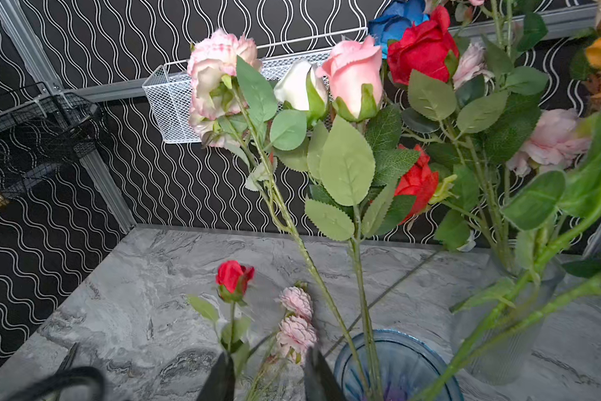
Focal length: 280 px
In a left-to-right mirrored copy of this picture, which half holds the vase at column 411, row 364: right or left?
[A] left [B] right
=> A
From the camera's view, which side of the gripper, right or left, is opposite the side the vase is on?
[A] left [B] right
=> A
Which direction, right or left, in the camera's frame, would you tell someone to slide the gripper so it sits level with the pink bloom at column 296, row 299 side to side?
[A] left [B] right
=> B
